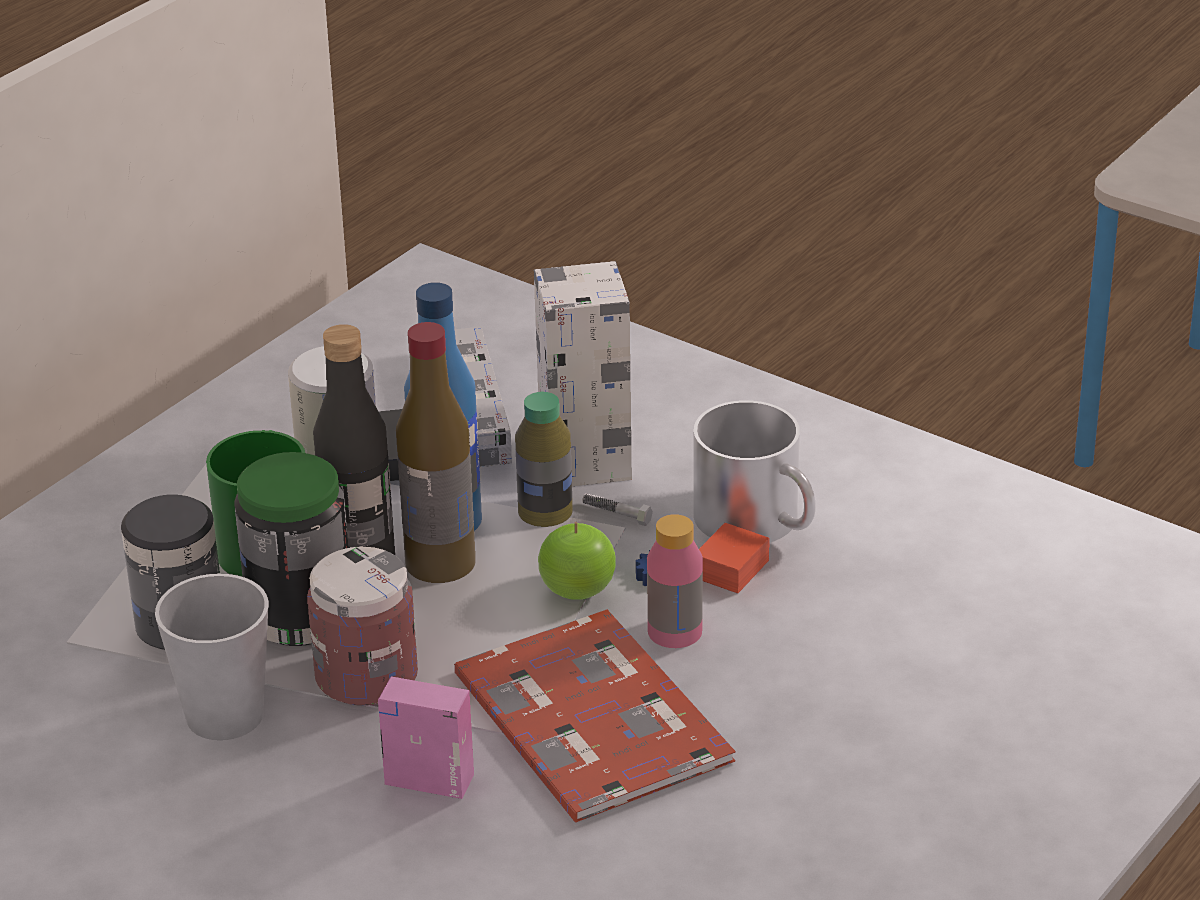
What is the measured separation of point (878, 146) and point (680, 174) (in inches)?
14.04

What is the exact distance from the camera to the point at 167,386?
9.029ft

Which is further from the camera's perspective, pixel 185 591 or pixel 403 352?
pixel 403 352

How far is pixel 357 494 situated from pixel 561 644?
21.0 cm

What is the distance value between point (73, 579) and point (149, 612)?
0.137 m

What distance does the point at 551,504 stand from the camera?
7.884 ft

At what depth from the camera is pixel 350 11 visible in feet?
17.450

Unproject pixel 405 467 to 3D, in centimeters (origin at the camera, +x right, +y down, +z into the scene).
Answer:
(-16.0, 1.4, 229.7)

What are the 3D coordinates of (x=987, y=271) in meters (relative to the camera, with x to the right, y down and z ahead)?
(0.623, -0.287, 4.493)

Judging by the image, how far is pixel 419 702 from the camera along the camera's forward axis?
2.093 metres

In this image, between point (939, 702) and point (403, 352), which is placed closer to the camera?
point (939, 702)

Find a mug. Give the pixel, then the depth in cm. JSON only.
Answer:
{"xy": [749, 470], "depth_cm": 234.6}

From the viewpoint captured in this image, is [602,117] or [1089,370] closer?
[1089,370]

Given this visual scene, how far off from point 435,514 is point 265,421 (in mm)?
312

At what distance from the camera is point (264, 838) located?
209.9 cm

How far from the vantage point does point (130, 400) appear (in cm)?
271.3

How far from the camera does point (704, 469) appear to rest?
93.25 inches

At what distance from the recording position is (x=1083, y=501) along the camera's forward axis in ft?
7.992
